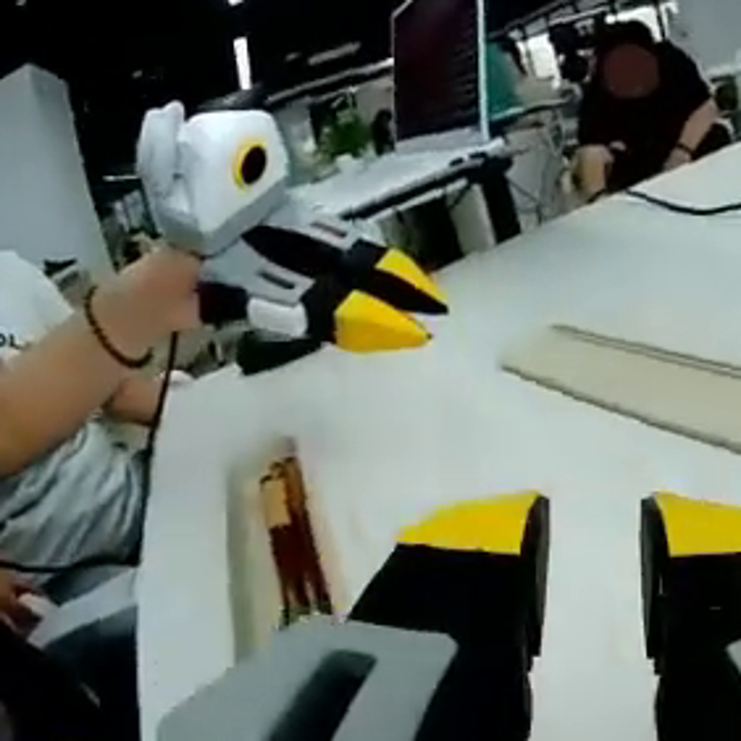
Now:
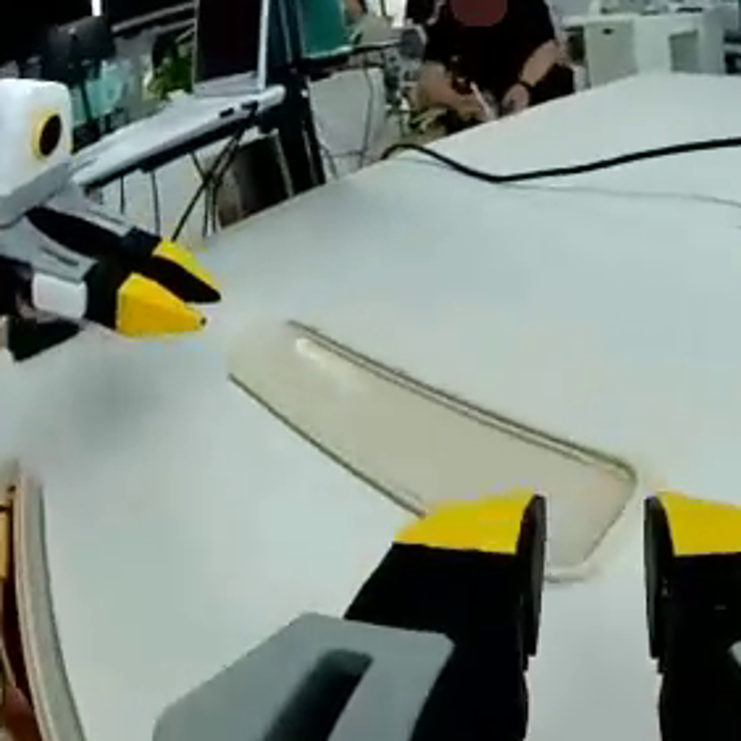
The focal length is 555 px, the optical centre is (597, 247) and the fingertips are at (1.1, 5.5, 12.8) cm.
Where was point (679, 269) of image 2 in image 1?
out of view
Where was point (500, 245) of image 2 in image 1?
[720, 263]
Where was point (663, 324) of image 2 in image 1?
out of view
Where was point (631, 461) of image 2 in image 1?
out of view
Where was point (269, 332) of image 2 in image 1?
[536, 333]
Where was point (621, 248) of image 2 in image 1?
out of view
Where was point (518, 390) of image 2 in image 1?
out of view
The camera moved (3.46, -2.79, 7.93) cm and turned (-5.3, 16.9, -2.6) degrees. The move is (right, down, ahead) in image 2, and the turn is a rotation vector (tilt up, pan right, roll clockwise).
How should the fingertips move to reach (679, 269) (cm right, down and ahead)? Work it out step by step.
Match in image 1: out of view, so can't triangulate
Depth ≈ 32.2 cm
Right of the camera = (x - centre x) * depth / focal length = (679 - 597) * 32.2 / 555 = 4.8 cm
Down from the camera = (y - centre y) * depth / focal length = (269 - 247) * 32.2 / 555 = 1.3 cm
Offset = (right, down, depth) - fingertips = (4.8, 1.3, 32.2) - (1.1, 5.5, 12.8) = (3.7, -4.2, 19.4) cm
Is that point where the fingertips would close? no
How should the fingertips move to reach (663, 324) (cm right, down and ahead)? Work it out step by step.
Match in image 1: out of view, so can't triangulate
Depth ≈ 27.1 cm
Right of the camera = (x - centre x) * depth / focal length = (663 - 597) * 27.1 / 555 = 3.2 cm
Down from the camera = (y - centre y) * depth / focal length = (324 - 247) * 27.1 / 555 = 3.8 cm
Offset = (right, down, depth) - fingertips = (3.2, 3.8, 27.1) - (1.1, 5.5, 12.8) = (2.1, -1.7, 14.3) cm
Is that point where the fingertips would close? no
